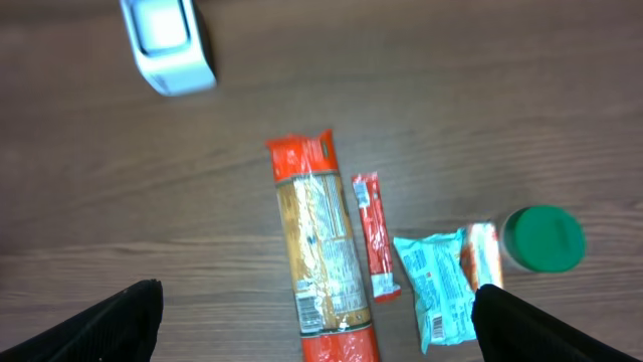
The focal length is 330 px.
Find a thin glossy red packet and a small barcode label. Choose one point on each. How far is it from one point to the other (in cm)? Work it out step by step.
Thin glossy red packet: pixel (387, 291), depth ~ 38.4 cm
Small barcode label: pixel (311, 318), depth ~ 36.9 cm
Difference across the image ~ 9.2 cm
Depth difference = 38.4 - 36.9 = 1.5 cm
Distance = sqrt(difference across the image**2 + depth difference**2) = sqrt(9.2**2 + 1.5**2) = 9.3 cm
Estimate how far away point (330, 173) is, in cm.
40.3
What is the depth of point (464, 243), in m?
0.371
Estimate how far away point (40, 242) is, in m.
0.455
